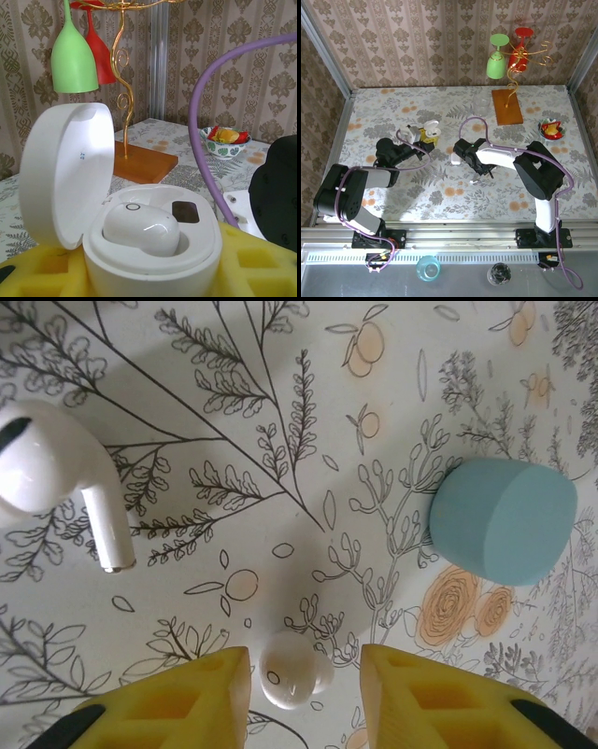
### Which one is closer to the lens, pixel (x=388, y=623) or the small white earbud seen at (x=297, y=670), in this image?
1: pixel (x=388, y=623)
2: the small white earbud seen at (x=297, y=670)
2

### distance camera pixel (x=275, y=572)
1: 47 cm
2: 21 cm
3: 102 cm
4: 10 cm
4

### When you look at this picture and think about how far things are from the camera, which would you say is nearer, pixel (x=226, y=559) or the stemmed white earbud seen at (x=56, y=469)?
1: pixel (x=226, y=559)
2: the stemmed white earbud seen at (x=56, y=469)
2

